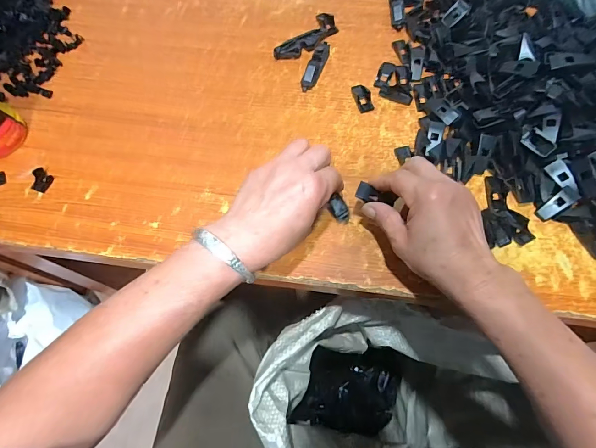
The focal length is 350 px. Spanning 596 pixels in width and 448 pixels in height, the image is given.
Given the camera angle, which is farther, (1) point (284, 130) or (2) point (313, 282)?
(1) point (284, 130)

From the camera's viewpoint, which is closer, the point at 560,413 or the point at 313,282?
the point at 560,413

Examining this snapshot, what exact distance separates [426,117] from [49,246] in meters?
0.451

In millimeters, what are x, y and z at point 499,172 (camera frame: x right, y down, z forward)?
(219, -56, 380)

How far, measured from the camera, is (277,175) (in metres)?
0.299

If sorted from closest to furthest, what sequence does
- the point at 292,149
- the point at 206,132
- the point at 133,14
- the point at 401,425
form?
the point at 292,149 → the point at 206,132 → the point at 133,14 → the point at 401,425

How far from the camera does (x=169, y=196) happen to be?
395 mm

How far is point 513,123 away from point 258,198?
30.1 centimetres

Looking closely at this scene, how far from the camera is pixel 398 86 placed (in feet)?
1.446

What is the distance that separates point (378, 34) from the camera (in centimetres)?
48.6

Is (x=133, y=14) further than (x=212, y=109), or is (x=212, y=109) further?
(x=133, y=14)

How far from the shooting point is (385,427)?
735 mm

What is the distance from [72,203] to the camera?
39.6 cm

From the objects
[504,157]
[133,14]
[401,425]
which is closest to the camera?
[504,157]

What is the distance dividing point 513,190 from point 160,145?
406mm

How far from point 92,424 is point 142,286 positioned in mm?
98

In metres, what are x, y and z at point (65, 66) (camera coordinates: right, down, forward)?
(-0.321, -0.217, 0.481)

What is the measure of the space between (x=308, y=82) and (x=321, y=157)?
0.174 meters

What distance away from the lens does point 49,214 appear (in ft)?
1.278

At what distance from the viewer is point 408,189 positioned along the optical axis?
0.960ft

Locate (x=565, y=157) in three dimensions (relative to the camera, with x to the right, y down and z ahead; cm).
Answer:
(27.6, -6.9, 36.1)

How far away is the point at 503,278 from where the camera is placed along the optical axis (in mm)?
267

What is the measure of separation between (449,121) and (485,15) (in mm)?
171
